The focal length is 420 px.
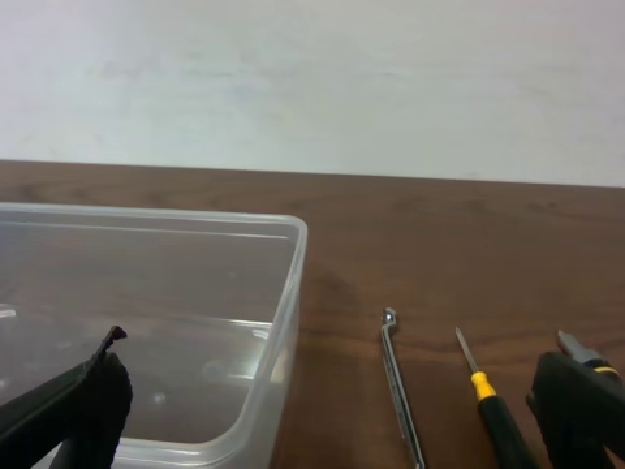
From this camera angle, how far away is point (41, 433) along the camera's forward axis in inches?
2.73

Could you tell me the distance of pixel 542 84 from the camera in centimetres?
51.3

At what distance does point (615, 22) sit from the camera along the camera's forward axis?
467mm

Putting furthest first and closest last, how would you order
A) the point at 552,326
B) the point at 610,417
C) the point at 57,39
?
the point at 57,39, the point at 552,326, the point at 610,417

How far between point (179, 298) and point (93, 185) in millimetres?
346

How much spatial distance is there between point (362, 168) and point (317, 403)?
39.0 cm

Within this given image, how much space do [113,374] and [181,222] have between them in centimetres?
24.0

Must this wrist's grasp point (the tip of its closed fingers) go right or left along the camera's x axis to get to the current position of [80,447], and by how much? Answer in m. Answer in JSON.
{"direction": "left", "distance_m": 0.048}

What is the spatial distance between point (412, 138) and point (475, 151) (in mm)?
89

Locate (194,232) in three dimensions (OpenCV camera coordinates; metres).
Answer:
(-0.089, -0.002, 0.324)

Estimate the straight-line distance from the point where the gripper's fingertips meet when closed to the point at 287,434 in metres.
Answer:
0.202

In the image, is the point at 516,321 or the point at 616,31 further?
the point at 616,31

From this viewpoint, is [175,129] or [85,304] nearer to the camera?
[85,304]

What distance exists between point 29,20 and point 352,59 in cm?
44.3

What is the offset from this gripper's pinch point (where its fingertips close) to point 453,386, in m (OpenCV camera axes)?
(0.098, 0.074, 0.203)

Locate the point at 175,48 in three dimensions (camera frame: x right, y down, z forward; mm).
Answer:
(-183, -248, 567)

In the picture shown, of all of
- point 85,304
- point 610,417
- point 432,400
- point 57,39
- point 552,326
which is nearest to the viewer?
point 610,417

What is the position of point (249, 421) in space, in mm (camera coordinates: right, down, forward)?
(-28, 84, 191)

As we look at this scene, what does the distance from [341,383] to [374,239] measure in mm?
200

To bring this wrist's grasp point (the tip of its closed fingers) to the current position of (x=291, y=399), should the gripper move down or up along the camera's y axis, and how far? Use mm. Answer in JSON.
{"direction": "down", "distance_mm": 80}

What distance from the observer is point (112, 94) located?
24.27 inches

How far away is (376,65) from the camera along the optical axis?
0.535 meters

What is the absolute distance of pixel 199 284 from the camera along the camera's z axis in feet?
1.152

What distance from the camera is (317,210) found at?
0.530m

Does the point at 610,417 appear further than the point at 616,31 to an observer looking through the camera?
No

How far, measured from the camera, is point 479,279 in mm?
403

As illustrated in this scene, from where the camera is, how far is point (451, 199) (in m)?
0.545
